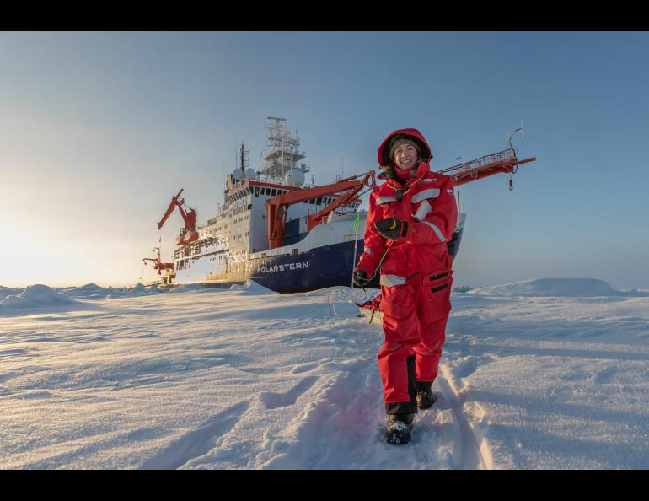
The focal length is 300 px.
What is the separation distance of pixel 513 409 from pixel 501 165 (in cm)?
1216

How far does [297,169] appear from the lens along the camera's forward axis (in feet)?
72.5

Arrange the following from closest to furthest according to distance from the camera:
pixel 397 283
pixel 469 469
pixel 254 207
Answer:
pixel 469 469, pixel 397 283, pixel 254 207

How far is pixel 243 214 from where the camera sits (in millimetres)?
20047

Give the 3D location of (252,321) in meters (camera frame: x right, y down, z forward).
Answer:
(-1.03, 1.02, 4.35)

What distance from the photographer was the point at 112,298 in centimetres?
1363

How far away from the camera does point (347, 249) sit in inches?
532

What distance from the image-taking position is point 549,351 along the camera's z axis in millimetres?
2209

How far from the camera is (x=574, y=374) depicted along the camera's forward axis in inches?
64.9

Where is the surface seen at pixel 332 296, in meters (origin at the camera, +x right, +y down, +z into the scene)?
(0.21, 1.22, 8.09)

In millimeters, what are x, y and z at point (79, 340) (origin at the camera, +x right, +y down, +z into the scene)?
(-2710, 993, 3363)

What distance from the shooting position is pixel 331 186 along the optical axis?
14508 millimetres

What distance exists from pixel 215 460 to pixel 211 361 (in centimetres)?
144

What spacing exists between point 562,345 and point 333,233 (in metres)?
11.8

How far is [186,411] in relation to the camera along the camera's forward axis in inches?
56.3

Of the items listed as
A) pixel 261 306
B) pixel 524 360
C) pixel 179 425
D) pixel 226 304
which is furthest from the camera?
pixel 226 304

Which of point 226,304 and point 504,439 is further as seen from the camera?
point 226,304

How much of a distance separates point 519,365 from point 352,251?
11452 millimetres

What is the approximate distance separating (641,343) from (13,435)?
3.50 meters

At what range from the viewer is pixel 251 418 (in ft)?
4.46

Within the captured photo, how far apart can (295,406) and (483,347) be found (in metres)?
1.84

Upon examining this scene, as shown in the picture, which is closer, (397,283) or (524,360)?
(397,283)

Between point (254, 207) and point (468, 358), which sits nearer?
point (468, 358)
